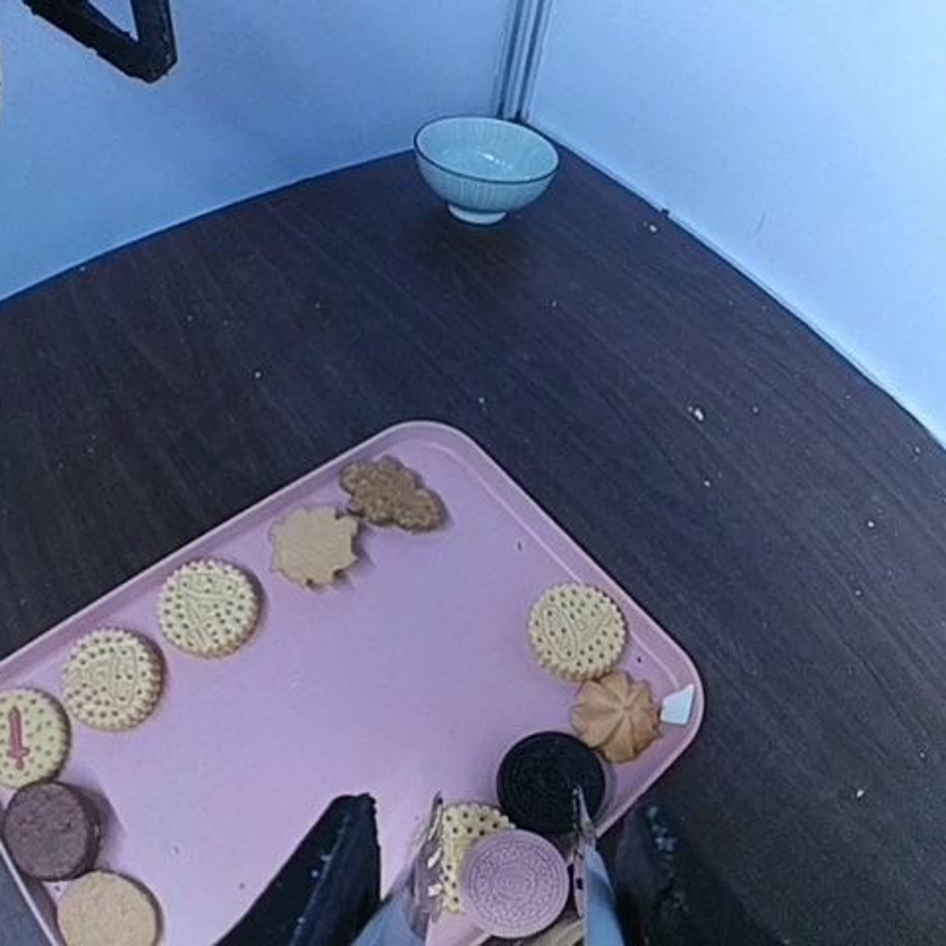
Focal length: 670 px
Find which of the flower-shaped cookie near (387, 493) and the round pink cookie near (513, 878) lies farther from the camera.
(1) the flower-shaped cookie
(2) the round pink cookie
1
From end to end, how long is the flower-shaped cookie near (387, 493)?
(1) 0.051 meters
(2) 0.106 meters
1
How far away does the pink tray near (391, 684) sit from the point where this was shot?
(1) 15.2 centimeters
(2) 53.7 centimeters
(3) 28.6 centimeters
3
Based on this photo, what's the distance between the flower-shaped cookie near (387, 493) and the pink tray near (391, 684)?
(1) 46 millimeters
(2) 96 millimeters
2
